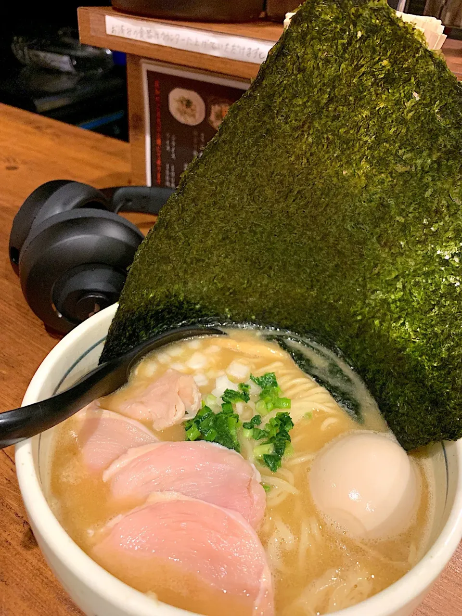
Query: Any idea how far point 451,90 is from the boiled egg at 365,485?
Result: 15.8 cm
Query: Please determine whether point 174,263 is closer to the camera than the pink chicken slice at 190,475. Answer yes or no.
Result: no
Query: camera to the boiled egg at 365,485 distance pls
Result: 29.3 cm
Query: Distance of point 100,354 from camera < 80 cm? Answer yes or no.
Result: yes
